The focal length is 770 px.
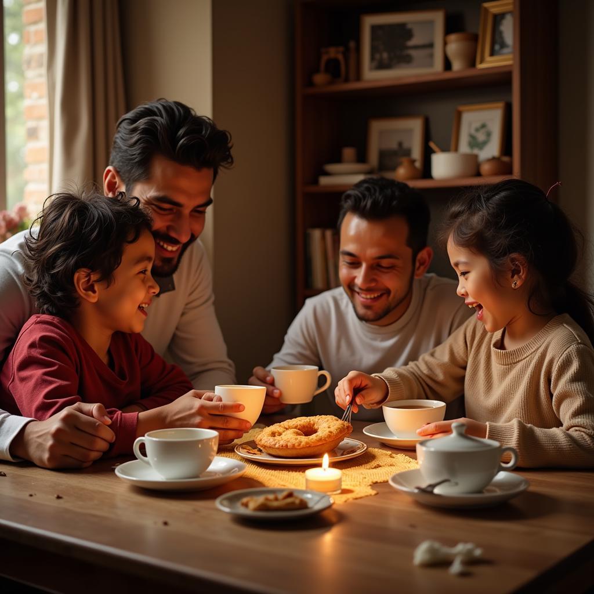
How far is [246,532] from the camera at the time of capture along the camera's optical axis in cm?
114

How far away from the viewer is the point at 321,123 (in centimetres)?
372

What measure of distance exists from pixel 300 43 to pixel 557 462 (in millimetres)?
2517

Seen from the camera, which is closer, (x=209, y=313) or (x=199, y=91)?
(x=209, y=313)

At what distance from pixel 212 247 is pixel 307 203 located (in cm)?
61

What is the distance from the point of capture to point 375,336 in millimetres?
2590

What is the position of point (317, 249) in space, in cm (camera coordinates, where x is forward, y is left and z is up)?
(356, -10, 22)

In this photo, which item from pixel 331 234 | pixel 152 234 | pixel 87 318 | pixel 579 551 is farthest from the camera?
pixel 331 234

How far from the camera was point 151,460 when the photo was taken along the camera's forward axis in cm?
136

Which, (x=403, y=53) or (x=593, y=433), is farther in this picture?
(x=403, y=53)

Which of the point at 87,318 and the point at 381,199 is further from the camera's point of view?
the point at 381,199

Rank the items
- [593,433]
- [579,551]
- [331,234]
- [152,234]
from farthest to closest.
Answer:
[331,234]
[152,234]
[593,433]
[579,551]

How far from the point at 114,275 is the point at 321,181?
6.05ft

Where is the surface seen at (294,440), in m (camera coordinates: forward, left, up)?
(1.55, 0.00, -0.29)

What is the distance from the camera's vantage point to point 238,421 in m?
1.63

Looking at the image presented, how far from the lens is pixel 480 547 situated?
42.1 inches

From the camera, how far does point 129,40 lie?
3.42 m

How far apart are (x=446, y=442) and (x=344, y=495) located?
0.21 metres

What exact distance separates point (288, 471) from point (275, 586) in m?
0.58

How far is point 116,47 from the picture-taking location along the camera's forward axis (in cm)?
333

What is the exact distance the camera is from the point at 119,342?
1953mm

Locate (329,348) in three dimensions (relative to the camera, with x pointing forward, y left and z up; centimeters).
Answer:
(264, -11, -18)

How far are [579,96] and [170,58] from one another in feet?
5.68
